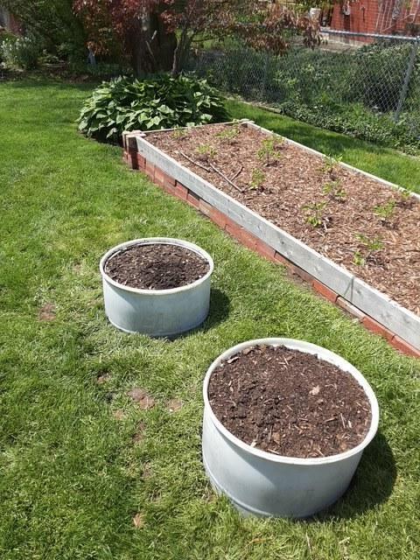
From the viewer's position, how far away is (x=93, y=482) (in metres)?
2.16

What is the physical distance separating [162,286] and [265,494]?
4.86 ft

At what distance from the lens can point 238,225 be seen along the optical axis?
13.8ft

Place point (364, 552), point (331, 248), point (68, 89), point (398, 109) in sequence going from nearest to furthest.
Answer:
point (364, 552) → point (331, 248) → point (398, 109) → point (68, 89)

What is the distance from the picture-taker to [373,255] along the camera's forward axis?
11.5 ft

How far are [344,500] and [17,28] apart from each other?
17.6 metres

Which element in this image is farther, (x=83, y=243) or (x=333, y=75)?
(x=333, y=75)

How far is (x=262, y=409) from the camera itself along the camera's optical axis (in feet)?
6.97

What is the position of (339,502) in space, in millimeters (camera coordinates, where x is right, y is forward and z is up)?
(573, 2078, -989)

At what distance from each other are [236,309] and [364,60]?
7.24 meters

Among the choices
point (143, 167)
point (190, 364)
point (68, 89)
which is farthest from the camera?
point (68, 89)

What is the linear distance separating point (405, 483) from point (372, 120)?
6.86 meters

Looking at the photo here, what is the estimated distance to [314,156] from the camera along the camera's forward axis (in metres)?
5.40

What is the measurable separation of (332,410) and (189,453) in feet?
2.40

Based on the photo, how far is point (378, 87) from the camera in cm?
838

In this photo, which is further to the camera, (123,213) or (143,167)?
(143,167)

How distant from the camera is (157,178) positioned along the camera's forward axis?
5.41 meters

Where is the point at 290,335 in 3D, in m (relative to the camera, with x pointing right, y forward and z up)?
(0.53, 3.09, -0.37)

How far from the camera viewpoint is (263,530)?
1.97 metres

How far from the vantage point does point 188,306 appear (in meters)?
2.99

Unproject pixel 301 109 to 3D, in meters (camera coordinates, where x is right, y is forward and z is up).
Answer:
(1.68, 8.58, 3.12)

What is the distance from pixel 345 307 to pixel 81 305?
1882mm
